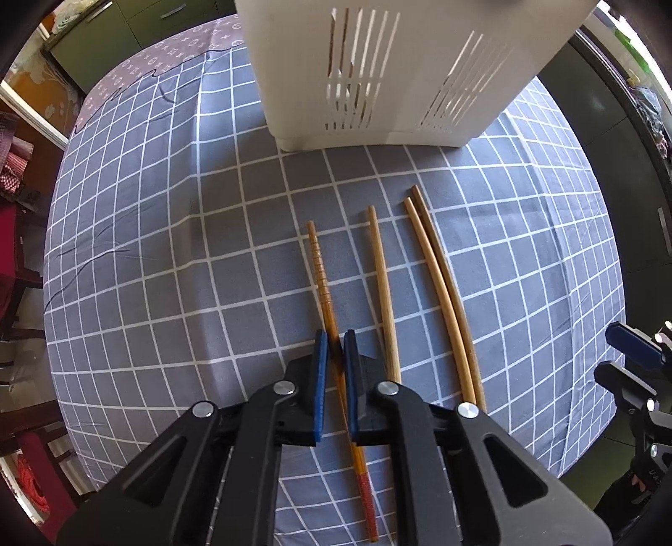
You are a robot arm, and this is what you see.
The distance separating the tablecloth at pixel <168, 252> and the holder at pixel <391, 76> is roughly 6 inches.
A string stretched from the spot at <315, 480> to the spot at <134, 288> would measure 6 inches.
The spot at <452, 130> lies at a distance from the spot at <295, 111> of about 4 inches.
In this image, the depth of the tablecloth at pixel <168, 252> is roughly 5 inches.
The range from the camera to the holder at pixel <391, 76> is 3 inches.
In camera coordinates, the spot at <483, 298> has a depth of 5 inches.
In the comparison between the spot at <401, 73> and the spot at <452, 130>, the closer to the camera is the spot at <401, 73>.
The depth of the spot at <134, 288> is 5 inches.
